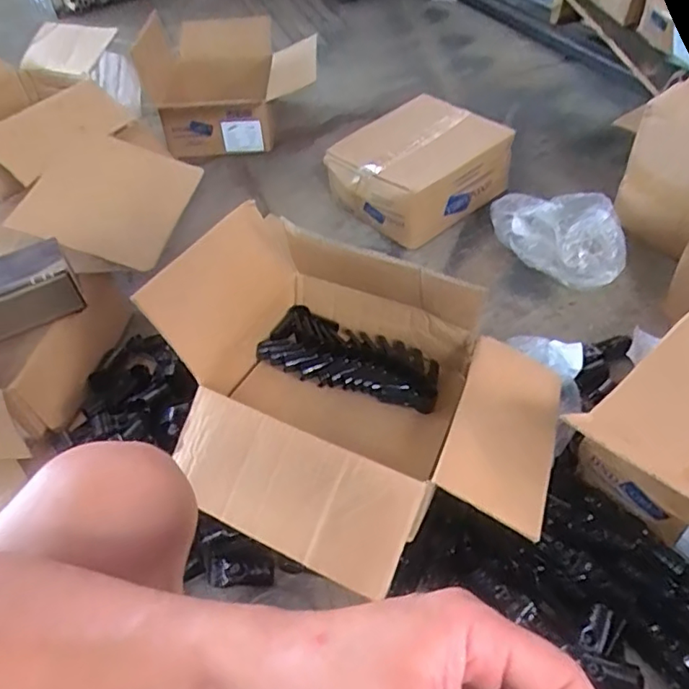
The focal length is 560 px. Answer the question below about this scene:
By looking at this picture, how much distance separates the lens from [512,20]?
7.113 feet

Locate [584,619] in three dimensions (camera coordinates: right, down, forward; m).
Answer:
(0.277, 0.317, 0.663)

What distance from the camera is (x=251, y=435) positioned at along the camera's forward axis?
0.67 m

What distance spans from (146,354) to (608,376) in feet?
2.57

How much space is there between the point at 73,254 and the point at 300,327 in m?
0.44

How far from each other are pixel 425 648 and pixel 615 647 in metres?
0.55

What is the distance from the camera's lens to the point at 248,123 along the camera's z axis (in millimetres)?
1461

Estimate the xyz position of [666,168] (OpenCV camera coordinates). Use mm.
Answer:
(615, -337, 1085)

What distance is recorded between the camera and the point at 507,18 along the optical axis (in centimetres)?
219.7

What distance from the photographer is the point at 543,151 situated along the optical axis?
154.0 centimetres

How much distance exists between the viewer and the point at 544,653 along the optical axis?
9.30 inches

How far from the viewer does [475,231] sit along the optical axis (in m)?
1.21

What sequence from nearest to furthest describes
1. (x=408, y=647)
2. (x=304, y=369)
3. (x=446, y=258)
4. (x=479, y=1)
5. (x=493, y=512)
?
1. (x=408, y=647)
2. (x=493, y=512)
3. (x=304, y=369)
4. (x=446, y=258)
5. (x=479, y=1)

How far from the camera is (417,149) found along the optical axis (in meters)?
1.27

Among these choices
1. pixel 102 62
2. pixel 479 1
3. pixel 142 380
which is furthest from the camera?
pixel 479 1

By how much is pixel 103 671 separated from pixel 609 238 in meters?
1.04

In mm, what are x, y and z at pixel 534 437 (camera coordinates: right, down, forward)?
(241, 118, 722)

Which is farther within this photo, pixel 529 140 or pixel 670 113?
pixel 529 140

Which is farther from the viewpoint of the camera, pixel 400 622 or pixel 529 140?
pixel 529 140

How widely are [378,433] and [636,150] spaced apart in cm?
79.0

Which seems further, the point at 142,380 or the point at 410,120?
the point at 410,120

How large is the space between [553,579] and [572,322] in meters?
0.50

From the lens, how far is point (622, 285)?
112.5 cm
